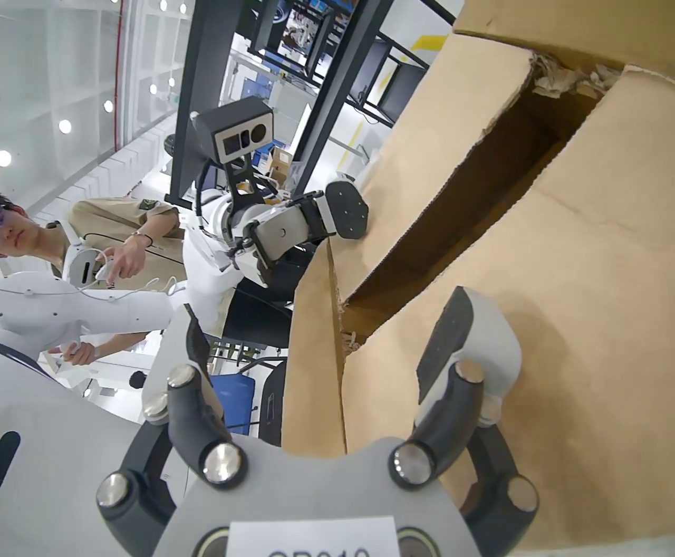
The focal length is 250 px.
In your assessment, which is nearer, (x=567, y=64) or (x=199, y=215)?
(x=567, y=64)

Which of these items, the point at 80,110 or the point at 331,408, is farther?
the point at 80,110

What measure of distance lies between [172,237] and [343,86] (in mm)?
713

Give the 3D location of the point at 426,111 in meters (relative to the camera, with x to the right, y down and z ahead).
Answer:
(0.078, -0.138, 0.204)

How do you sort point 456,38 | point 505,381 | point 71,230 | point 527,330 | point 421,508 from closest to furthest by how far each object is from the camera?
point 421,508 < point 505,381 < point 527,330 < point 456,38 < point 71,230

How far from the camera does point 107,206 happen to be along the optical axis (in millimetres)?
773

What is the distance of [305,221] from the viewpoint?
272 millimetres

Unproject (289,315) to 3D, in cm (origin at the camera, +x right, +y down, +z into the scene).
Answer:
(-16.2, 14.6, 95.4)

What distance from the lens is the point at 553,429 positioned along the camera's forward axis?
0.277 feet

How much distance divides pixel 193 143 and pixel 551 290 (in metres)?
0.83

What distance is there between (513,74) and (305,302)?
0.937 ft

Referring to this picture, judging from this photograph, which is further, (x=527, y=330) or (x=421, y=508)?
(x=527, y=330)

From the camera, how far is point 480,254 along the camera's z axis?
131 mm

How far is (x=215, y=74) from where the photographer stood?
2.150 ft

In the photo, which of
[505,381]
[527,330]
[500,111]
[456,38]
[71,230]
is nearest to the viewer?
[505,381]

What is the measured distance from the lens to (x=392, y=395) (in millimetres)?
158

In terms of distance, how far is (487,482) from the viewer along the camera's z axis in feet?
0.23

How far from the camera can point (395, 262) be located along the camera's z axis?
23.3cm

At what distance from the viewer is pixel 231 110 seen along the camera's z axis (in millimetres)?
222

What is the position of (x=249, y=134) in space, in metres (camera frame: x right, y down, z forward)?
(-0.078, -0.133, 0.233)

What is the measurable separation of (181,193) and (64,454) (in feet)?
2.06

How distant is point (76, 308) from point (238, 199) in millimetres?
397

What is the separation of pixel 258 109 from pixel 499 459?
0.28 m
